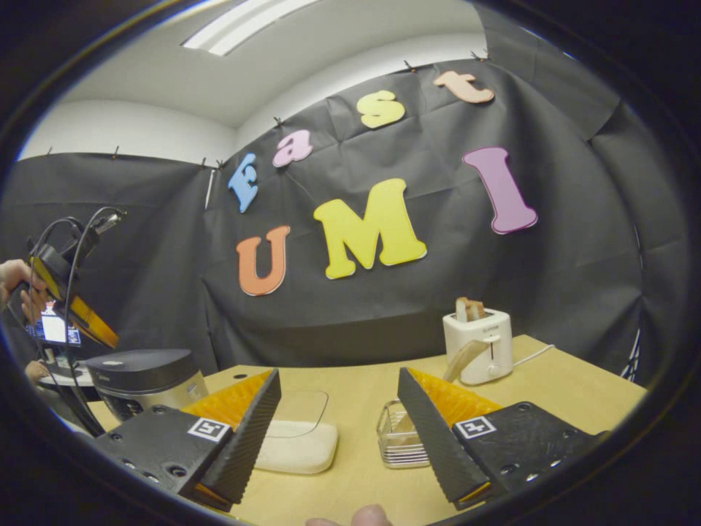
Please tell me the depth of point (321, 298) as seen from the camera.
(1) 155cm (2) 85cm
2
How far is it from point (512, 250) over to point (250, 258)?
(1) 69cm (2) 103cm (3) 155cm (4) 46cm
2
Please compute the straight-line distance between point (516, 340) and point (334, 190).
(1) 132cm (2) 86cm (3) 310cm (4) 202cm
2
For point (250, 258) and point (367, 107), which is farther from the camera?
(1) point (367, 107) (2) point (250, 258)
2
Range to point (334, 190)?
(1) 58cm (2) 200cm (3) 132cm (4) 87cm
4
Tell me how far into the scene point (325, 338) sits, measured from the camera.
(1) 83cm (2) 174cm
1
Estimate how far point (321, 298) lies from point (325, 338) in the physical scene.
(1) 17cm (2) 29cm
1
